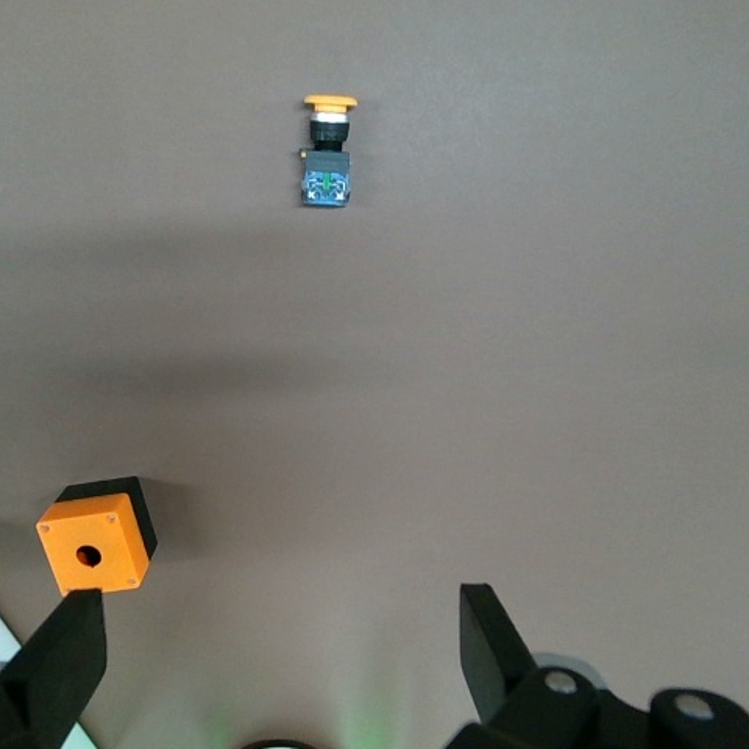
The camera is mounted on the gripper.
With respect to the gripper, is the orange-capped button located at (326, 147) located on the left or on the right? right
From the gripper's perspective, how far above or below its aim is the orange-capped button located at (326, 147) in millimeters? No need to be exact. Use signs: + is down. -195
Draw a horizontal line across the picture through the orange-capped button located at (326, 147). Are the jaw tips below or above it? below
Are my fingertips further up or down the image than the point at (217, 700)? up
